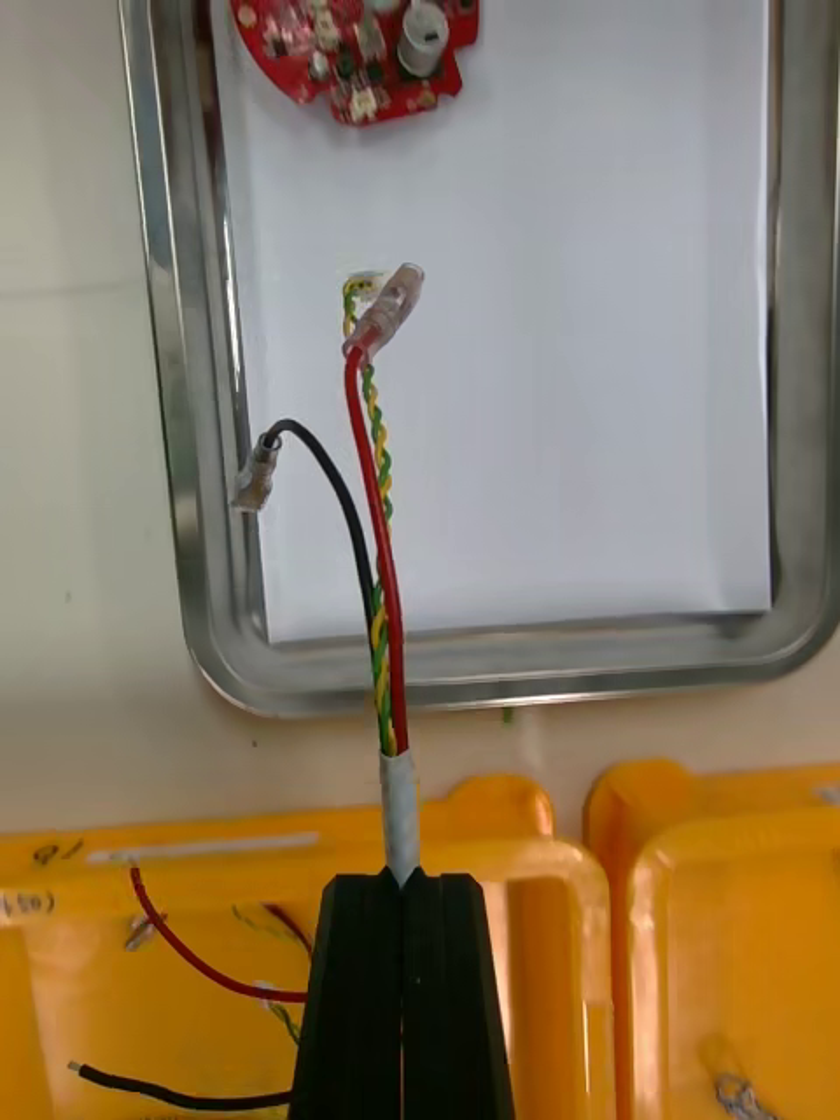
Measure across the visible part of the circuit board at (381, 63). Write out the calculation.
Actual span ≈ 7.3 cm
Edge pixels: (258, 63), (457, 63)
Span in pixels = 457 − 258 = 199 px
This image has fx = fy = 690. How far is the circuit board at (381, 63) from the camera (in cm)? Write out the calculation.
Distance from the camera = focal length × actual span / span in pixels = 690 × 7.3 / 199 = 25.3 cm
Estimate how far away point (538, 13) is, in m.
0.26
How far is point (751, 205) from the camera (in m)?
0.27
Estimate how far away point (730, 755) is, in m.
0.31
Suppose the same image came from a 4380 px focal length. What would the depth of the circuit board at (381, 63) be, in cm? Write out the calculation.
Distance from the camera = focal length × actual span / span in pixels = 4380 × 7.3 / 199 = 160.7 cm
